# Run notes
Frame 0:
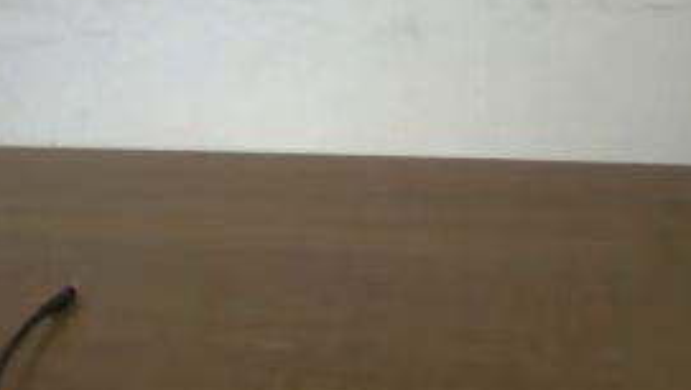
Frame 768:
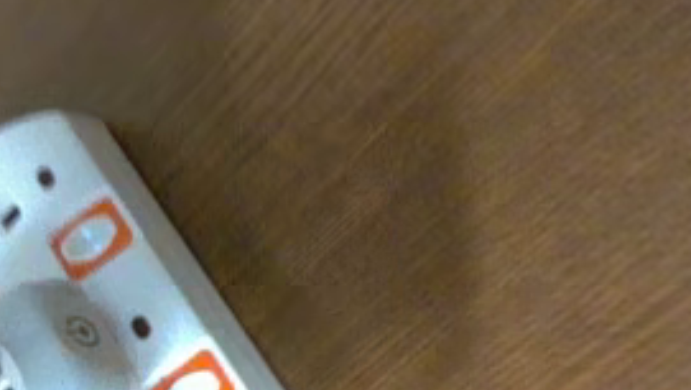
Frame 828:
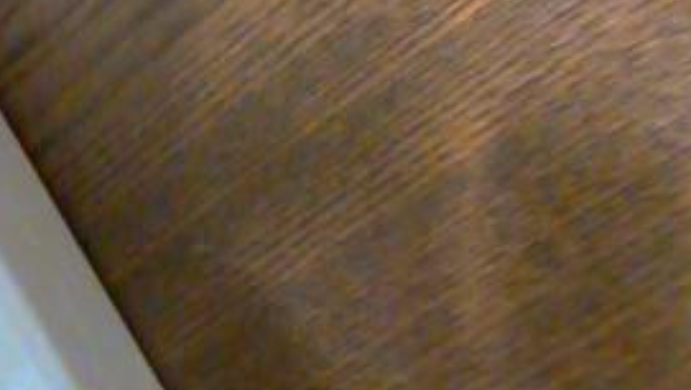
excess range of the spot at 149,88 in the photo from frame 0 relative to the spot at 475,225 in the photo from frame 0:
4.9 inches
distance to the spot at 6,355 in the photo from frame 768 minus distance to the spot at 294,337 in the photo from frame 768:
-1.4 inches
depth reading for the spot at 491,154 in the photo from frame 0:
24.7 inches
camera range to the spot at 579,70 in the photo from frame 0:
23.1 inches
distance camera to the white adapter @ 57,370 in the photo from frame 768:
7.9 inches
